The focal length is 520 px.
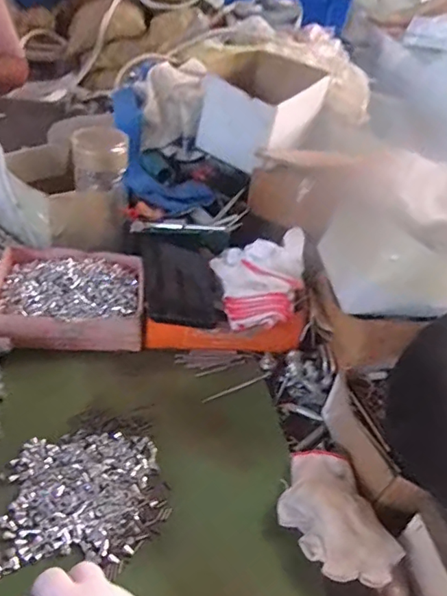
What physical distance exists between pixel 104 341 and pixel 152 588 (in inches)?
11.28

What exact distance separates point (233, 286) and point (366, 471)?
0.801 feet

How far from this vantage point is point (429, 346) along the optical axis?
1.631ft

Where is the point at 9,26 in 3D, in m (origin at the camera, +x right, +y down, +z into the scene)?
(-0.559, -0.694, 1.423)

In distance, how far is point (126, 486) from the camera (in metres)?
0.445

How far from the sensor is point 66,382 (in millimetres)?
544

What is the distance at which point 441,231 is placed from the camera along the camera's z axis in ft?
1.544

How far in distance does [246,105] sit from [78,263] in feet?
1.135

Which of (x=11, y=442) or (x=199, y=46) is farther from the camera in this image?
(x=199, y=46)

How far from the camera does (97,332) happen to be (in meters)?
0.583

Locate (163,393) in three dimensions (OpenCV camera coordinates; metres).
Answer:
(-0.065, 0.104, 0.552)

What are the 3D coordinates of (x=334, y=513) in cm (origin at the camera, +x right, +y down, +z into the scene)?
(9.0, 17.6, 41.3)

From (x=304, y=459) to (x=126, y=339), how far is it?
244mm

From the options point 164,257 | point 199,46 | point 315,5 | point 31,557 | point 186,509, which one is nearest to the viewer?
point 31,557

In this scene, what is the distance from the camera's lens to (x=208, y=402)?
0.552 metres

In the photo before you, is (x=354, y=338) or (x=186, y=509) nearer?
(x=186, y=509)

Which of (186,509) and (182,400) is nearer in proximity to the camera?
(186,509)

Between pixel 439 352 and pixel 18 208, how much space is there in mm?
573

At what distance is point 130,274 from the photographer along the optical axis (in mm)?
656

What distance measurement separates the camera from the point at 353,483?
1.494ft

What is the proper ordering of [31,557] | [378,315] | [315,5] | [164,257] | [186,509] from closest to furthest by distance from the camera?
[31,557]
[186,509]
[378,315]
[164,257]
[315,5]

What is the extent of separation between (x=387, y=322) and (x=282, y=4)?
0.844 metres

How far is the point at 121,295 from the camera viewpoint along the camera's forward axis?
62.2 centimetres
